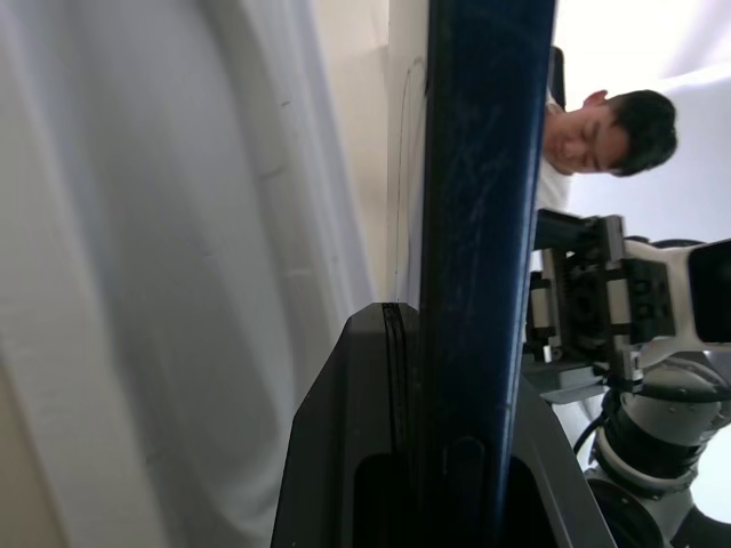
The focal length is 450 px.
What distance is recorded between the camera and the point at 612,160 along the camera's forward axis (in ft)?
3.07

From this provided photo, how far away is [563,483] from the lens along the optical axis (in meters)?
0.06

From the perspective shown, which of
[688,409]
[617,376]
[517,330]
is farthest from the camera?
[688,409]

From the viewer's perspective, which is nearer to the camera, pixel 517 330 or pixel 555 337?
pixel 517 330

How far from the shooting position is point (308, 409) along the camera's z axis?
0.213ft

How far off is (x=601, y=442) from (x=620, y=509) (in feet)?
0.14

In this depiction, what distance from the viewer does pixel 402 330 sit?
0.07 m

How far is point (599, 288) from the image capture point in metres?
0.19

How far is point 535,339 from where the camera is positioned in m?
0.21

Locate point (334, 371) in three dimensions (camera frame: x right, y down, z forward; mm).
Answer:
(-5, 15, 69)

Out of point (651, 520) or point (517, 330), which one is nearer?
point (517, 330)

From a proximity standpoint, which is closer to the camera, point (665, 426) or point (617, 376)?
point (617, 376)

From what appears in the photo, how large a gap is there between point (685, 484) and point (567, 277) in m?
0.20

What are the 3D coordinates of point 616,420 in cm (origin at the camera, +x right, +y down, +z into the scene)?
(16.7, 9.6, 29.7)

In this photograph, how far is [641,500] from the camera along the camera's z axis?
0.29m

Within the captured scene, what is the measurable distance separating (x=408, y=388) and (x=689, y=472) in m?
0.33

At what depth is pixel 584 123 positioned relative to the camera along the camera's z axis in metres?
0.94

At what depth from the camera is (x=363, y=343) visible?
0.07m

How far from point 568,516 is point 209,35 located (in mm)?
175

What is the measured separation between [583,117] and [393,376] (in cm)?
105.0

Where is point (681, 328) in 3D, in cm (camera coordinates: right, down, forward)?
(13.5, 2.2, 19.0)

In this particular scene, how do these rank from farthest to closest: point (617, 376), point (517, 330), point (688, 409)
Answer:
point (688, 409) → point (617, 376) → point (517, 330)

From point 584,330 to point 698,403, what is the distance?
13.6 cm
